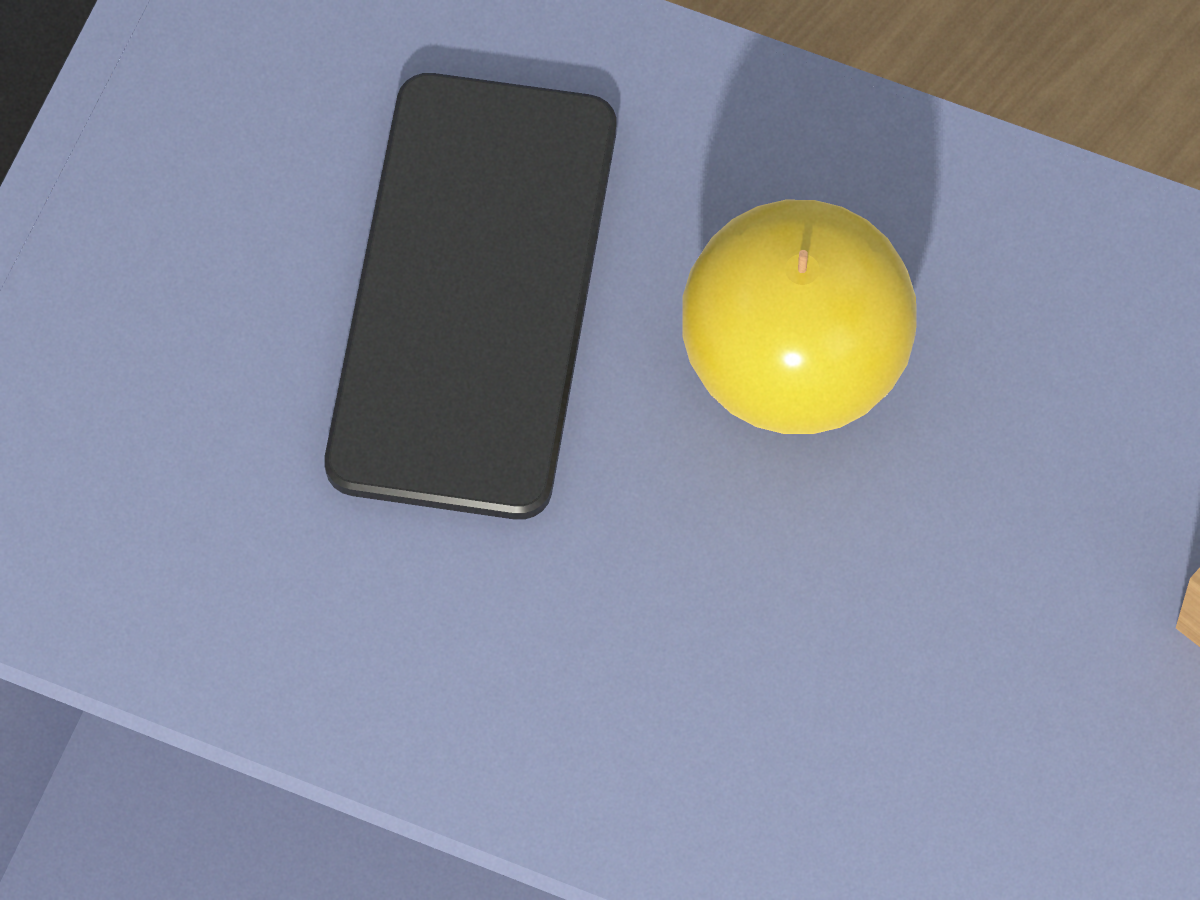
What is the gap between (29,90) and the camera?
2.250 meters

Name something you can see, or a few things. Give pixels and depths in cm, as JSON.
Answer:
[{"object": "phone", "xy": [472, 297], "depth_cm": 135.9}]

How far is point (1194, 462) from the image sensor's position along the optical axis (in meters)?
1.344

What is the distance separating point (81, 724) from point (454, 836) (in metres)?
0.372

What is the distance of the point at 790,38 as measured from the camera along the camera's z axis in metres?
2.120

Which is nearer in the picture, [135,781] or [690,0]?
[135,781]

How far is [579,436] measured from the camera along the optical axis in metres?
1.349

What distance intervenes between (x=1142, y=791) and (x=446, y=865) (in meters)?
0.383

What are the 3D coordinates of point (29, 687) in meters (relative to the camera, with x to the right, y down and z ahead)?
(-0.169, 0.070, 1.333)

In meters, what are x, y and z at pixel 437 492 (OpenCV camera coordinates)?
(-0.048, 0.013, 1.333)

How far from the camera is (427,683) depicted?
4.325 feet

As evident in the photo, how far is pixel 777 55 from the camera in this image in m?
1.400

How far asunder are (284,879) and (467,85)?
35.8 cm

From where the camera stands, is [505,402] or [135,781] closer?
[505,402]

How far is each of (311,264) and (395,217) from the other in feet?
0.097

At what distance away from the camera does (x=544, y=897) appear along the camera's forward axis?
1.613 metres

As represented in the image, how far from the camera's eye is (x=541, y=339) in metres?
1.353

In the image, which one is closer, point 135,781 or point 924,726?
point 924,726
